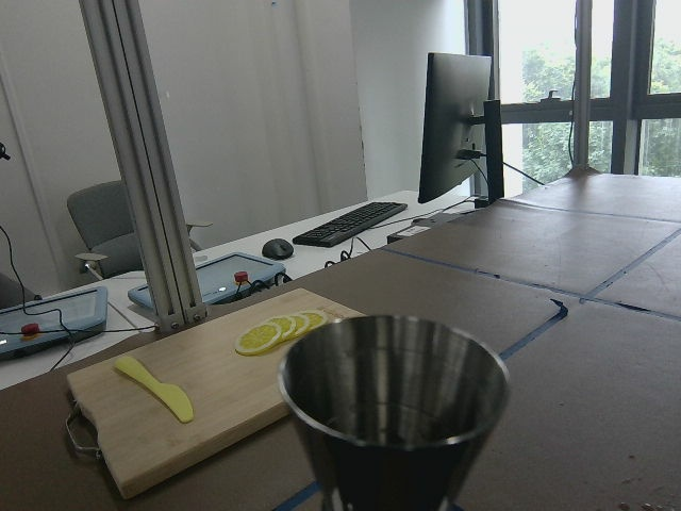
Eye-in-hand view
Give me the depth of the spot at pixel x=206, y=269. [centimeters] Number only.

118.0

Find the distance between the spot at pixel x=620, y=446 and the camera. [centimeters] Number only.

39.1

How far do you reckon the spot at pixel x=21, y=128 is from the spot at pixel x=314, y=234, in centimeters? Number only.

156.8

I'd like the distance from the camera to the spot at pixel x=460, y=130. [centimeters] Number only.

121.9

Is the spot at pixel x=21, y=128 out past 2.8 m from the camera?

nope

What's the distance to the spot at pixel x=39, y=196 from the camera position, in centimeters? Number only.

221.9

